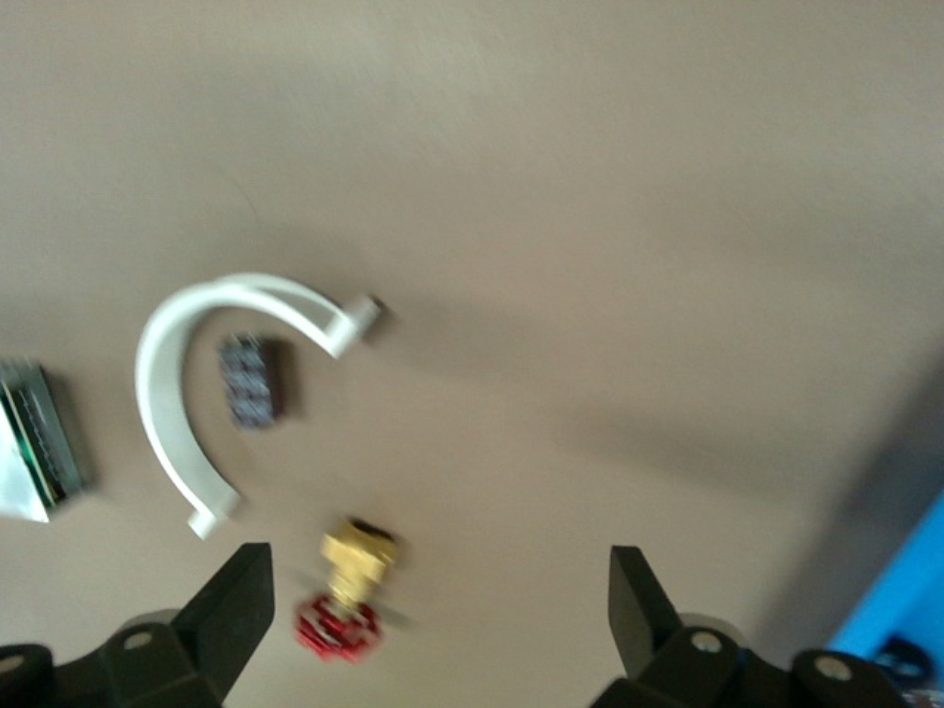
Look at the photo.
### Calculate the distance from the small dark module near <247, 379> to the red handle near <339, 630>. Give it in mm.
160 mm

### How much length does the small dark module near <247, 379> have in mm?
49 mm

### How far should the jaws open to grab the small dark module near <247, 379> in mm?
29 mm

